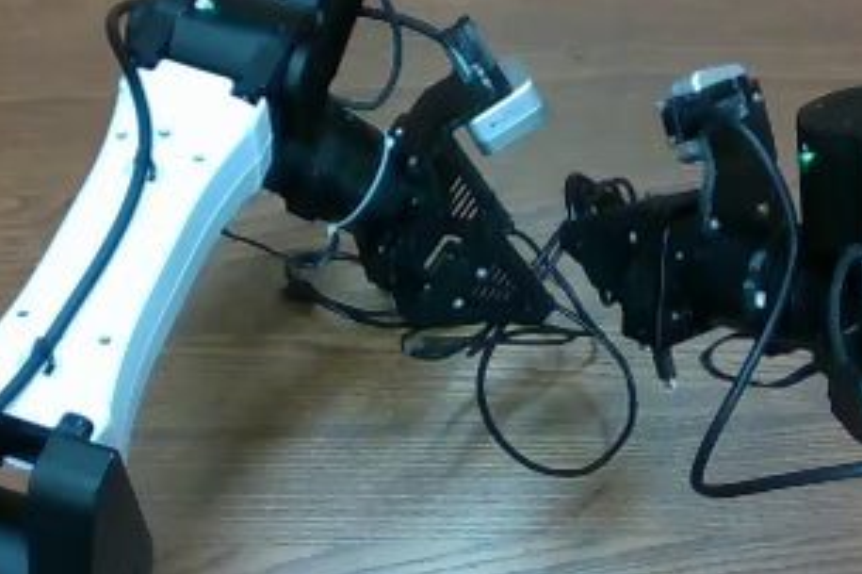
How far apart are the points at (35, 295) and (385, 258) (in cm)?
21.6
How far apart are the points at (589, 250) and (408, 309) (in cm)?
11.8
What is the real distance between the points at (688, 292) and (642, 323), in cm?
2.8
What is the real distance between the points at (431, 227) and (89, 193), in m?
0.288
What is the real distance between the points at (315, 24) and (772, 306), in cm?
25.2
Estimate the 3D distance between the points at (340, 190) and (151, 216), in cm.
16.4
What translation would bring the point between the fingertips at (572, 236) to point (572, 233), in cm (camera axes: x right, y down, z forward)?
-0.1, -0.1, -0.7
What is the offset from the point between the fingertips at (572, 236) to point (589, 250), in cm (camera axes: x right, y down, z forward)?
0.8, 0.9, -1.4
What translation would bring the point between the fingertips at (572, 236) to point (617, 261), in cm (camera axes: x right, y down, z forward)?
2.3, 1.6, -1.5
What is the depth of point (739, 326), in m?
0.639
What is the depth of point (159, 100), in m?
0.545
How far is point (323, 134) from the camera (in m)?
0.653
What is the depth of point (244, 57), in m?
0.557
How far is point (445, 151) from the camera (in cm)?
70.6
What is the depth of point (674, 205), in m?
0.660
